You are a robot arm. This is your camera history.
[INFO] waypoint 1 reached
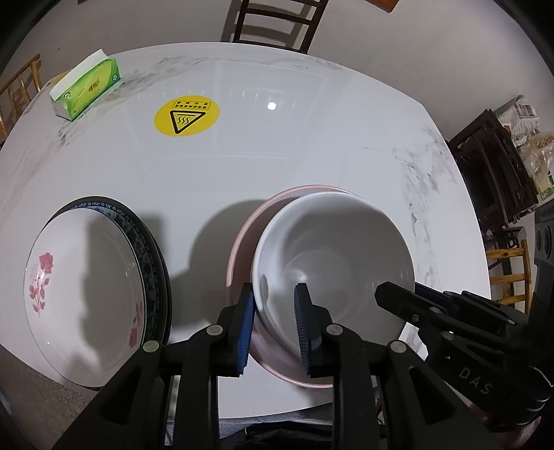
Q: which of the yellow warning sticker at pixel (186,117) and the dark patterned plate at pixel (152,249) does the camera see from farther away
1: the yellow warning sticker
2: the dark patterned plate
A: 1
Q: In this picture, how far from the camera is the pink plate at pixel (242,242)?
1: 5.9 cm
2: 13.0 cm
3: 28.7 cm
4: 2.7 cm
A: 2
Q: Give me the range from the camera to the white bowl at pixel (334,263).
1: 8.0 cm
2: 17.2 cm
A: 2
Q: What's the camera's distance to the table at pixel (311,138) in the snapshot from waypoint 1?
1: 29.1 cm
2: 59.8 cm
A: 1
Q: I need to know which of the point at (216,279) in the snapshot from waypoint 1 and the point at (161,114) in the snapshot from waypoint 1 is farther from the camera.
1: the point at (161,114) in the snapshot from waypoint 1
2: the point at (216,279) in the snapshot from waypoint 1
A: 1
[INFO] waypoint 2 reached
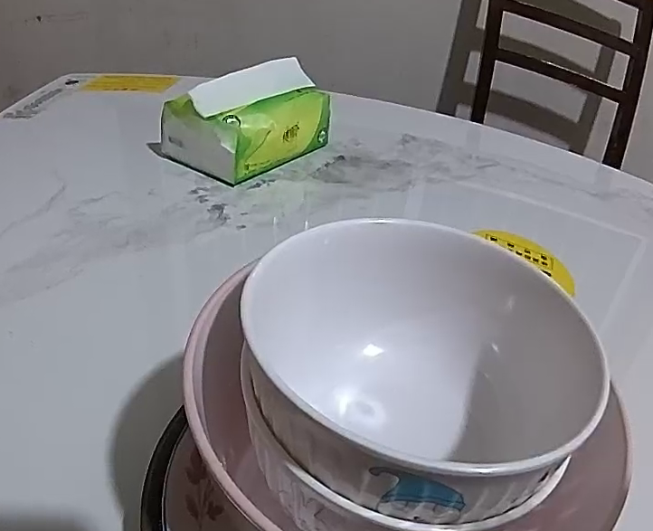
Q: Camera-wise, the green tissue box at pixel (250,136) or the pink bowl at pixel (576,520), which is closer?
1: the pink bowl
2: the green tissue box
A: 1
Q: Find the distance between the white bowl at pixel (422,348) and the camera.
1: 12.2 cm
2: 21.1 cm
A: 2
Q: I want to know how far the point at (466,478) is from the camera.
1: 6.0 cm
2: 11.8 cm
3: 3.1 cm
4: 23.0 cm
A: 2
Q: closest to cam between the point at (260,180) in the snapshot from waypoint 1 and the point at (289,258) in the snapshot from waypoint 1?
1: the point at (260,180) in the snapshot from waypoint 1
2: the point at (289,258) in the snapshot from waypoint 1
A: 2
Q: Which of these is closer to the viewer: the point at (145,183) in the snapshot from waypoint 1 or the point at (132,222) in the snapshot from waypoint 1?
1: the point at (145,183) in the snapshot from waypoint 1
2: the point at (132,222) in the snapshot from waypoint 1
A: 2
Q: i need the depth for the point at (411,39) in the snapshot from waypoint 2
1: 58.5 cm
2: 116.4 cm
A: 2
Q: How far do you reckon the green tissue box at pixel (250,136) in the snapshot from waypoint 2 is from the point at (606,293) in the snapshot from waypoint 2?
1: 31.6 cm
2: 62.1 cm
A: 1
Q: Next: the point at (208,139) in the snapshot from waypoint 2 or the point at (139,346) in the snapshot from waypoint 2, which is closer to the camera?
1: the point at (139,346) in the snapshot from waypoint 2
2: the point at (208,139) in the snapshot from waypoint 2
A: 1
